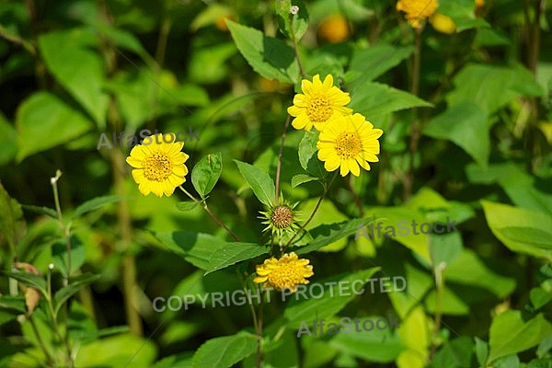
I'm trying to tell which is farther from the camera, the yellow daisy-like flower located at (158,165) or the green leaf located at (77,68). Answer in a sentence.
When the yellow daisy-like flower located at (158,165) and the green leaf located at (77,68) are compared by camera distance, the farther is the green leaf.

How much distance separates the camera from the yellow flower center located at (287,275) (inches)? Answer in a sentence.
The distance from the camera to the yellow flower center located at (287,275) is 36.0 in.

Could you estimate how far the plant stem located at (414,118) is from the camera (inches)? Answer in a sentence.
By my estimate, the plant stem located at (414,118) is 47.3 in from the camera.

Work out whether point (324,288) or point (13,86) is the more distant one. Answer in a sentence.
Of point (324,288) and point (13,86), the camera is farther from point (13,86).

